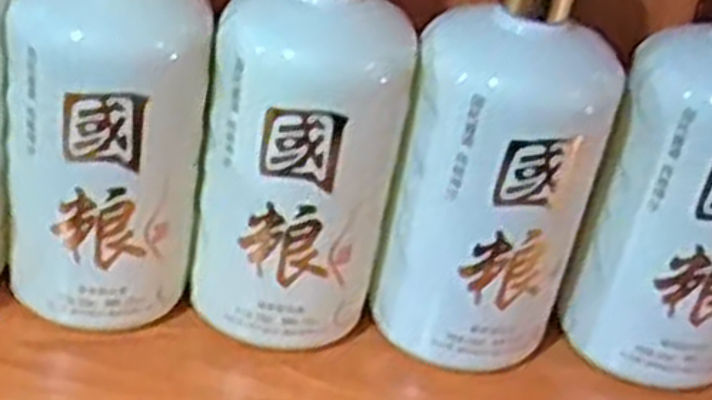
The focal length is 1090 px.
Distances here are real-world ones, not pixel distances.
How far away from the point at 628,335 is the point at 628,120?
0.309 ft

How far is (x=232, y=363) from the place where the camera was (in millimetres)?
464

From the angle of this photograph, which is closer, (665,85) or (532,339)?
(665,85)

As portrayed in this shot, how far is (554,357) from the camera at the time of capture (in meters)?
0.50

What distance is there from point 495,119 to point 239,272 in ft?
0.40

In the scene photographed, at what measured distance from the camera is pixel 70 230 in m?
0.43

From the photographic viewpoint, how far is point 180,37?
1.405 ft

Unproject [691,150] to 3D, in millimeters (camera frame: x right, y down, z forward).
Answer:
(129, -19, 437)

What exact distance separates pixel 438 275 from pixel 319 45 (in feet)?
0.36

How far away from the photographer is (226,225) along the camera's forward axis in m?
0.45

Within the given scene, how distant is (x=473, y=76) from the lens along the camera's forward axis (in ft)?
1.39

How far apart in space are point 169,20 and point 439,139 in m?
0.12

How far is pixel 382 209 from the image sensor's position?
45.8 centimetres

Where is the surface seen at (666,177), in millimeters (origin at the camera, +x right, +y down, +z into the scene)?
(122, -9, 446)

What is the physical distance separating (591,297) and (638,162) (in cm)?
6.8

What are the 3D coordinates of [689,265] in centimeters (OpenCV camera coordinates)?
(13.5, 2.6, 45.9)

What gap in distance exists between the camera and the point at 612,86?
0.45 metres

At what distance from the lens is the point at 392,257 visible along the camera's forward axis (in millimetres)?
467

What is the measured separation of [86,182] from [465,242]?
15.3 centimetres
